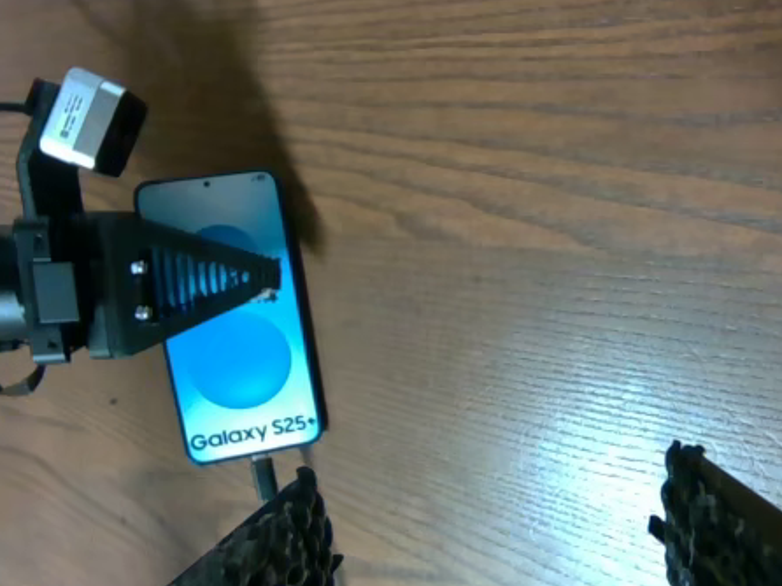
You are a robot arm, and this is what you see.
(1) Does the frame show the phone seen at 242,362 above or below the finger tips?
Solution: Above.
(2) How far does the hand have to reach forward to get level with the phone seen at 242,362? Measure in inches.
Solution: 7.8 in.
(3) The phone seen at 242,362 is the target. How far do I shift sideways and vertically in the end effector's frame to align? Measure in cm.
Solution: 13.0 cm left, then 8.5 cm down.
